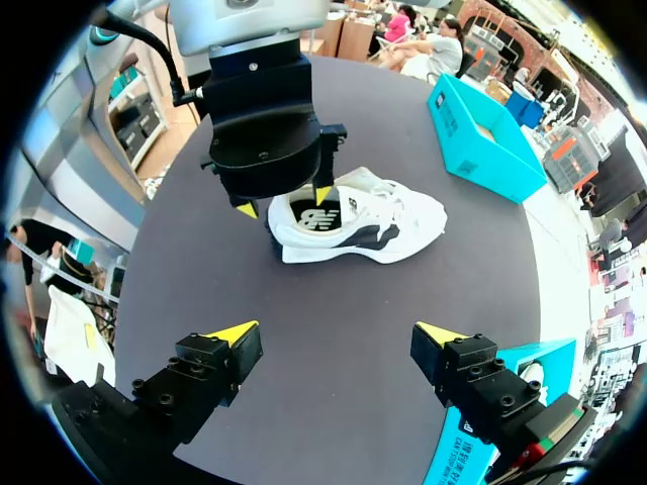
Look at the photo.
The photo places the teal box @ [485, 142] at a depth of 327 millimetres.
The photo places the shoe @ [374, 223] at a depth of 272 millimetres.
The photo places the spot at [288, 207] at a depth of 255 millimetres.
The photo places the spot at [356, 246] at a depth of 306 millimetres.
